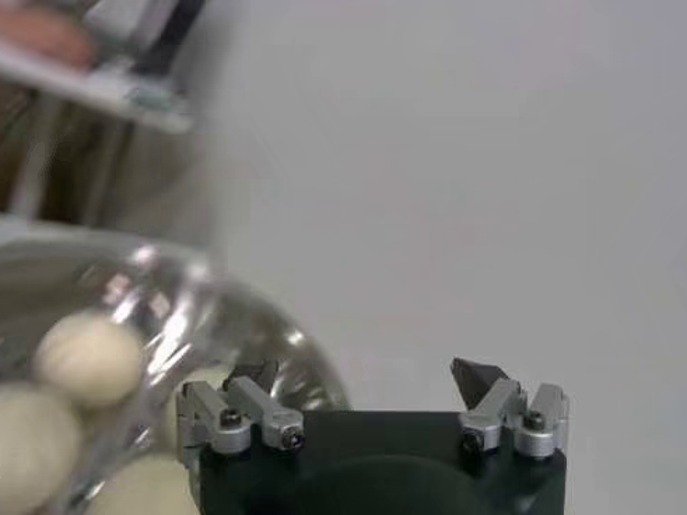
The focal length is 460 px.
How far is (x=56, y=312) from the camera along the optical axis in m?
0.382

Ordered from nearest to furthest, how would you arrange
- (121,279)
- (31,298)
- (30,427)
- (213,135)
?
1. (30,427)
2. (31,298)
3. (121,279)
4. (213,135)

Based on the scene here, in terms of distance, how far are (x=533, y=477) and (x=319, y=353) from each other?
0.877ft

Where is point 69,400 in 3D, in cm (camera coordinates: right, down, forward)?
(-19.7, 10.3, 32.6)

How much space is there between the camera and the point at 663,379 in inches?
13.32

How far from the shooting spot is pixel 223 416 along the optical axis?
0.479ft

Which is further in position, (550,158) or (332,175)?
(332,175)

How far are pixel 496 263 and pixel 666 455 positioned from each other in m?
0.210

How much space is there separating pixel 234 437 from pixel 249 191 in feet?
2.656

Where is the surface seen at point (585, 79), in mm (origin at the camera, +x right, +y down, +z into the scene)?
(228, -168, 427)

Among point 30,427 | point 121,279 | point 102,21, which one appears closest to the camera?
point 30,427

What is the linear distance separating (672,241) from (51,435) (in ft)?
1.490

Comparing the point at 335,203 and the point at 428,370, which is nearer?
the point at 428,370

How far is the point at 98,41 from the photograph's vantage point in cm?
87.9

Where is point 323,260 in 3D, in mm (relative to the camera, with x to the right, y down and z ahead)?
(-29, 5, 693)

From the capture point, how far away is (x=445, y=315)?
0.502 meters

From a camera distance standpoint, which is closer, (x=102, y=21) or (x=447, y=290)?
(x=447, y=290)

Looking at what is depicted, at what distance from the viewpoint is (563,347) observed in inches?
15.69

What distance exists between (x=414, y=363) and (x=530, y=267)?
0.563 ft

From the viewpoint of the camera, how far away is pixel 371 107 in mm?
666

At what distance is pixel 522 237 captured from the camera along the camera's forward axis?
1.466ft

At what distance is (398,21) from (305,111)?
0.225 meters

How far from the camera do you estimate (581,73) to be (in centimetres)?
43.2
